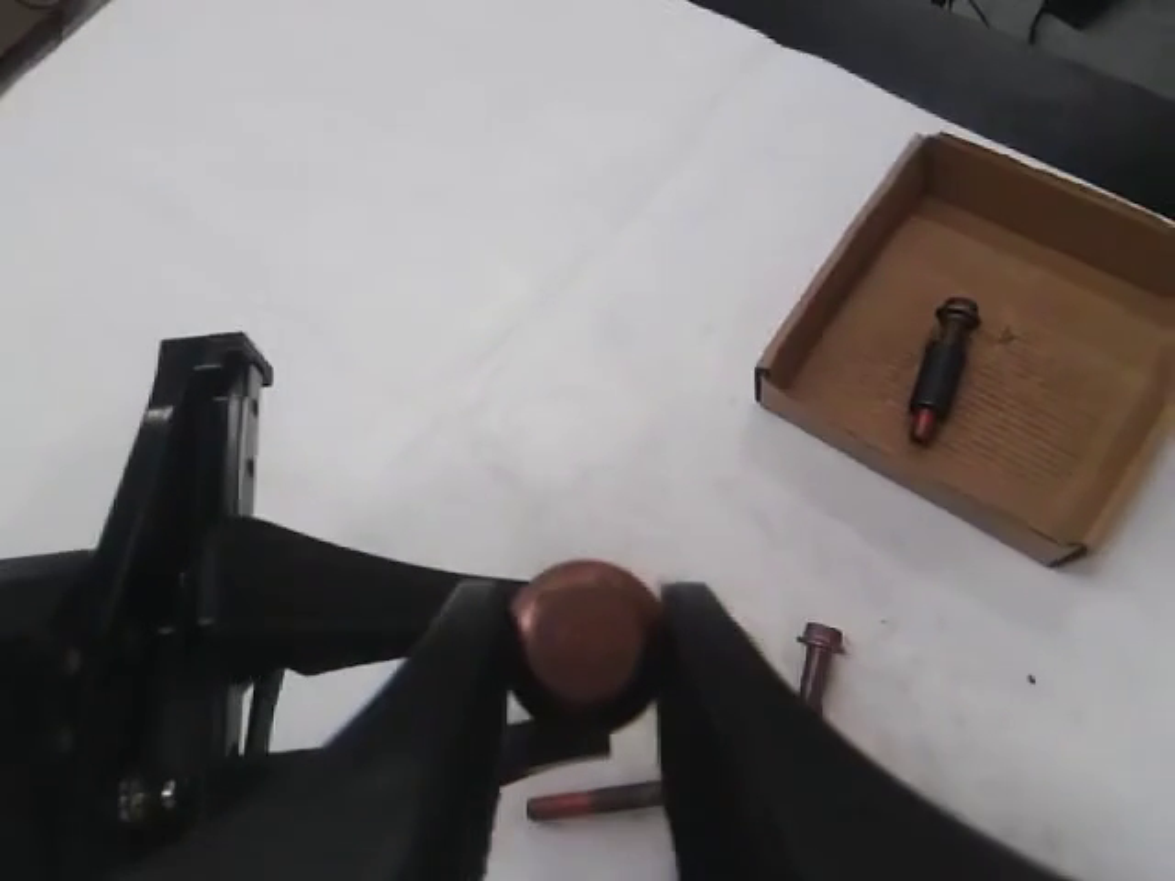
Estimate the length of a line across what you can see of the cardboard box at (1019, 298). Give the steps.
True size ≈ 16.3 cm
Edge pixels: (913, 491), (1082, 186)
Size in the image = √((1082 − 913)² + (491 − 186)²) = 349 px
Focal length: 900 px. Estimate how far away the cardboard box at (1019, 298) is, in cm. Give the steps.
Depth = focal length × true size / size in the image = 900 × 16.3 / 349 = 42.0 cm
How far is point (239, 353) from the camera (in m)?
0.20
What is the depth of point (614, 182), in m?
0.50
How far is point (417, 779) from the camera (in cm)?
7.2
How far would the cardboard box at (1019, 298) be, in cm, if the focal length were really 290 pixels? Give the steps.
Depth = focal length × true size / size in the image = 290 × 16.3 / 349 = 13.5 cm
